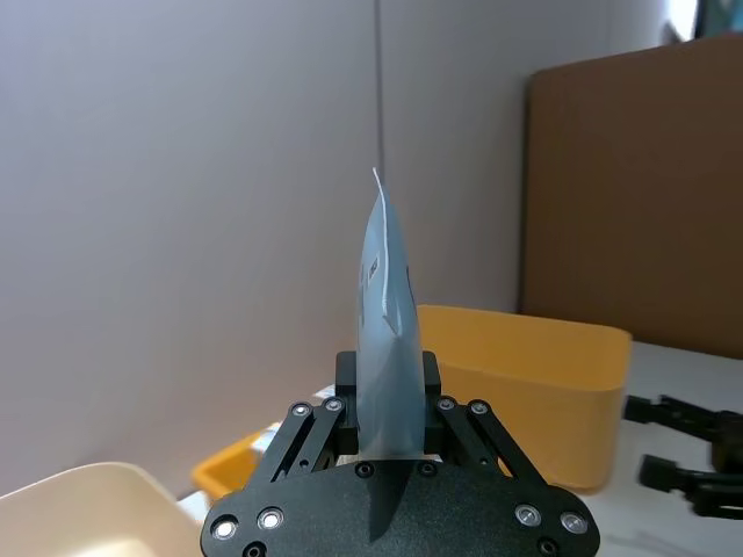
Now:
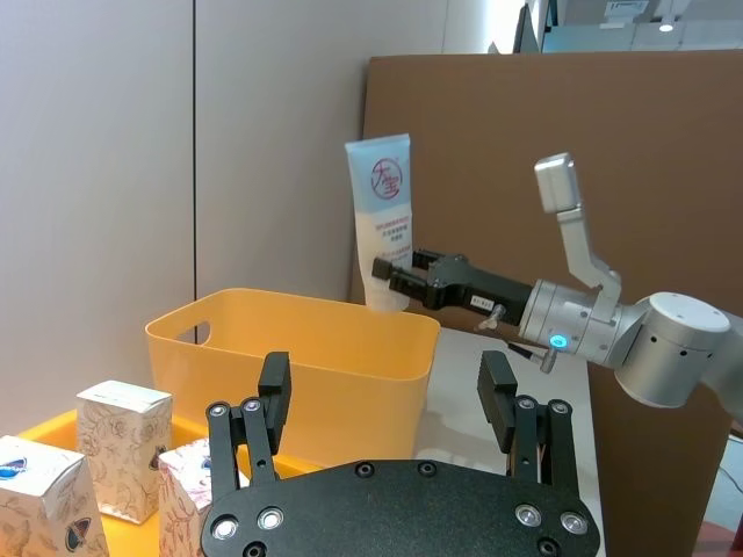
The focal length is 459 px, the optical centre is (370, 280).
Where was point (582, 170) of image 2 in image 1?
out of view
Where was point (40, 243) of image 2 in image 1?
[278, 273]
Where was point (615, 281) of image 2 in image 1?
out of view
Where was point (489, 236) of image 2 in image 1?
[678, 239]
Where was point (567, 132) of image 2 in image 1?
out of view
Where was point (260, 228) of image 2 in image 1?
[437, 248]
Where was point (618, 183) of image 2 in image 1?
out of view
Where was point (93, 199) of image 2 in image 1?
[311, 235]
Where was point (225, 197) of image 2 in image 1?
[407, 223]
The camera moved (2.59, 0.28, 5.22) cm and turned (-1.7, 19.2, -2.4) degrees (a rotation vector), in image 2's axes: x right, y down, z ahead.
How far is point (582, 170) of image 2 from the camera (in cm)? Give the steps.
Match in image 1: out of view, so can't triangulate
Estimated depth ≈ 75.2 cm
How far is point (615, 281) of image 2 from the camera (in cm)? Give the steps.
Match in image 1: out of view, so can't triangulate
Estimated depth ≈ 37.3 cm
